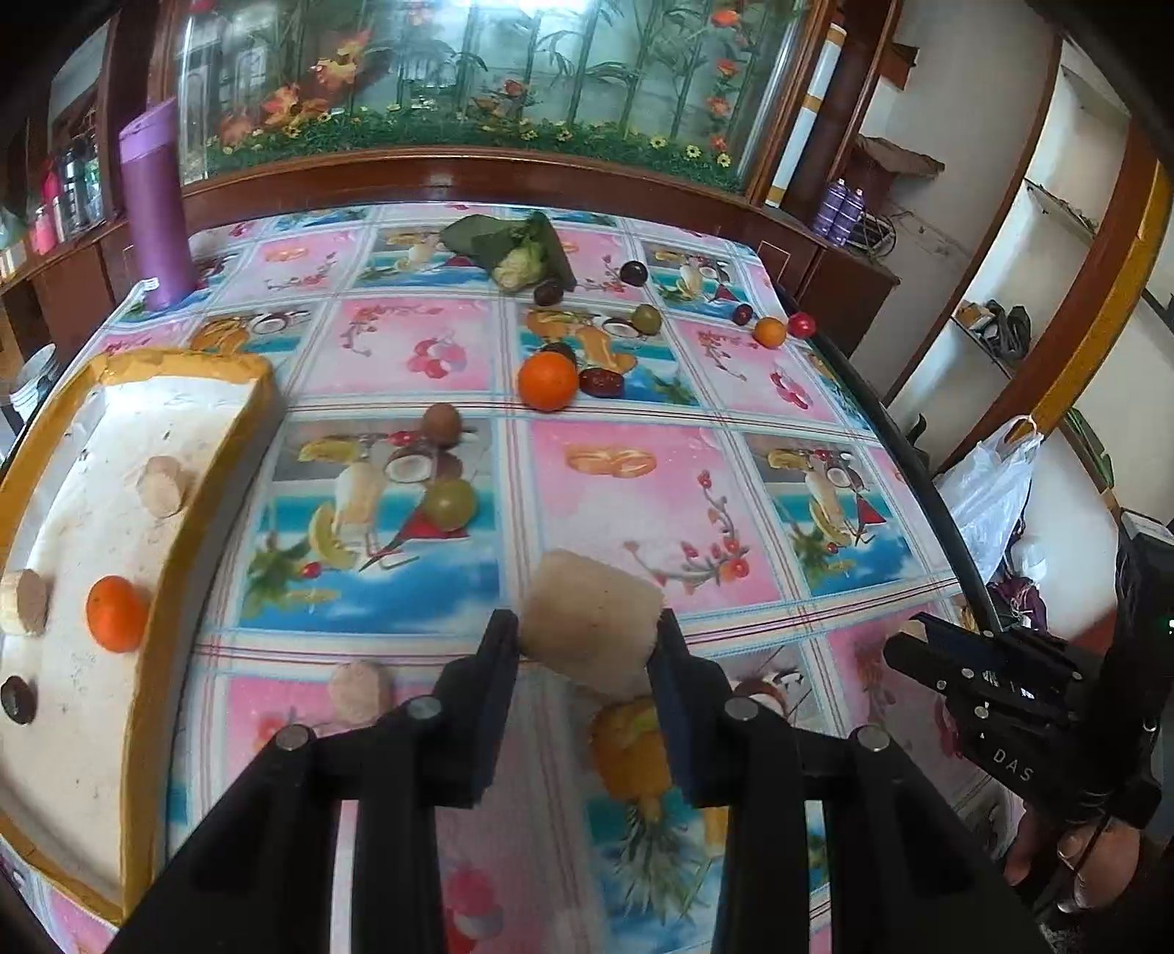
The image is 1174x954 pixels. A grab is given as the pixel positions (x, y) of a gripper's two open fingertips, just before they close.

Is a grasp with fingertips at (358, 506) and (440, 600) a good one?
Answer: No

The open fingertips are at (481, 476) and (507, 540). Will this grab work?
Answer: No

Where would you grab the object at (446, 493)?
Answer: [[406, 522], [490, 498]]

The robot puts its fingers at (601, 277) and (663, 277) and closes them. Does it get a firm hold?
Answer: Yes

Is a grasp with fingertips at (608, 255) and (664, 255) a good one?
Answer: No

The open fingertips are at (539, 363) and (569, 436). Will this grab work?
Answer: Yes

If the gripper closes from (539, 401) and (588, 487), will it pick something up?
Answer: No

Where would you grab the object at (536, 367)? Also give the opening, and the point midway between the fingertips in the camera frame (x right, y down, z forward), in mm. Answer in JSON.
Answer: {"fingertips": [[501, 396], [588, 402]], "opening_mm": 52, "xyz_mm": [-21, -63, 263]}

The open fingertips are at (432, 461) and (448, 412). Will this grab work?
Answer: Yes

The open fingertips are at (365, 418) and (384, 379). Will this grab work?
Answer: No

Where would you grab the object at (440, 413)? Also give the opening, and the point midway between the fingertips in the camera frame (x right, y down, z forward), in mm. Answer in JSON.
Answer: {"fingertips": [[385, 453], [495, 421]], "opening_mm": 64, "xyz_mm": [-74, -37, 232]}

